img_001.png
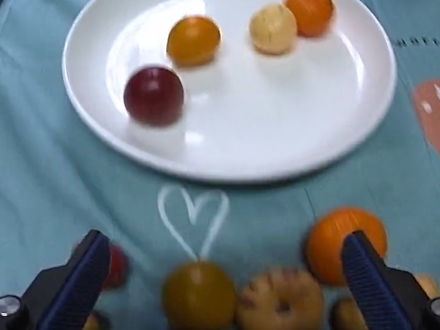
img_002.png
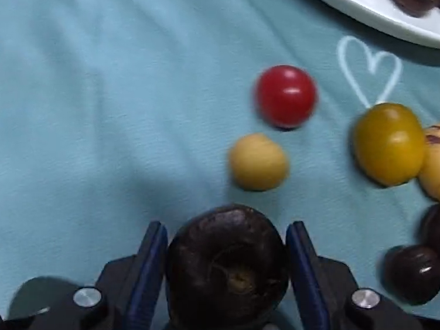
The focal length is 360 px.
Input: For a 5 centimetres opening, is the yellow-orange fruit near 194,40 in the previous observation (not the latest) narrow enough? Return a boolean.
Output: true
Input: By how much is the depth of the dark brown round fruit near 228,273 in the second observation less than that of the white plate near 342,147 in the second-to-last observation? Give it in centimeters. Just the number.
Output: 9.2
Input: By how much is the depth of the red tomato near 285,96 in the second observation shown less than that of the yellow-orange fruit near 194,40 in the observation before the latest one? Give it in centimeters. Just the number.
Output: 8.4
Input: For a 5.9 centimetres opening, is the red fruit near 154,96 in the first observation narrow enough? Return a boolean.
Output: true
